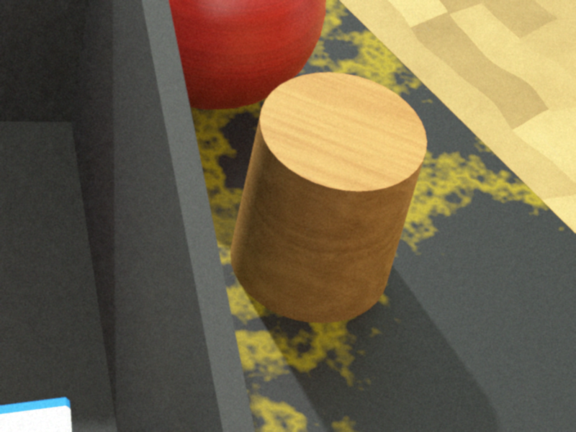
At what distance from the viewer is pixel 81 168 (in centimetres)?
73.5

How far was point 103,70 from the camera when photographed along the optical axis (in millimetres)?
690

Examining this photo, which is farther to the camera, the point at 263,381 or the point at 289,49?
the point at 289,49

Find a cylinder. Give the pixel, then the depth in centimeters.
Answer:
(326, 196), 67.6 centimeters

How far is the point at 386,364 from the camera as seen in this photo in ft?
2.327

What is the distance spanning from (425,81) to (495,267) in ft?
3.564

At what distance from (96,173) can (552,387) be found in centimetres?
15.8

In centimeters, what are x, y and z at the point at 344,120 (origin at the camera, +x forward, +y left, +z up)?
(69.5, -1.7, 2.9)

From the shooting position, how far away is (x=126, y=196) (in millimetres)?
651

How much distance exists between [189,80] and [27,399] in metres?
0.128

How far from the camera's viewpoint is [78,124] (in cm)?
73.9

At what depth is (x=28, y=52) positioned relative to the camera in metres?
0.730

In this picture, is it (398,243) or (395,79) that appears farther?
(395,79)

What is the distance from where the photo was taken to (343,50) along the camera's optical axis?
810 millimetres

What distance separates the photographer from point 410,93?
80.0 cm

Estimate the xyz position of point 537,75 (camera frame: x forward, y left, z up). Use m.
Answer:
(1.854, -0.204, 0.115)

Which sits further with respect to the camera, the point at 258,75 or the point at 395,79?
the point at 395,79

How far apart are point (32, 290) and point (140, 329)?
0.081 m
